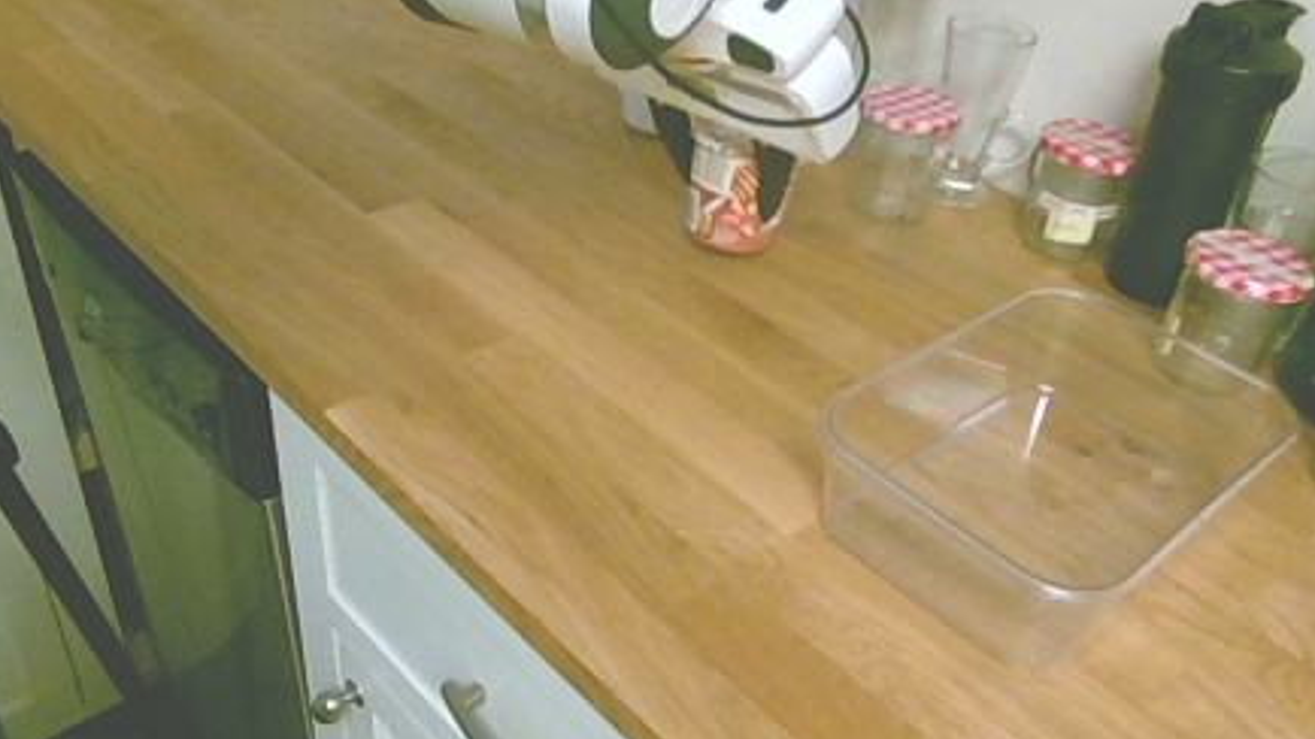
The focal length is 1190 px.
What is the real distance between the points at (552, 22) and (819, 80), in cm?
18.1
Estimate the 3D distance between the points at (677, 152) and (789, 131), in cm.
13.4
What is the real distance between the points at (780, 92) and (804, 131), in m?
0.029
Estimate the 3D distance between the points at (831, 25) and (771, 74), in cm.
4.5
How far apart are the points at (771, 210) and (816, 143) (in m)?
0.110
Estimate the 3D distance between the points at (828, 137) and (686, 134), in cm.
14.6
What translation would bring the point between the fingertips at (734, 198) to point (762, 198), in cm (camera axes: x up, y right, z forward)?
-0.8, 1.7, -4.2
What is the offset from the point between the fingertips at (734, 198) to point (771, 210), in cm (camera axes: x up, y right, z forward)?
-1.5, 2.4, -3.8
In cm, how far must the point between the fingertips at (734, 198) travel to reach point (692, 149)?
4.9
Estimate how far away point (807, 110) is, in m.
0.712
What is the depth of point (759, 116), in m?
0.755
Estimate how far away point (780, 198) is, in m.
0.846
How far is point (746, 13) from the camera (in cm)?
68.4
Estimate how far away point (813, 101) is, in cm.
70.4
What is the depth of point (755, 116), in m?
0.757
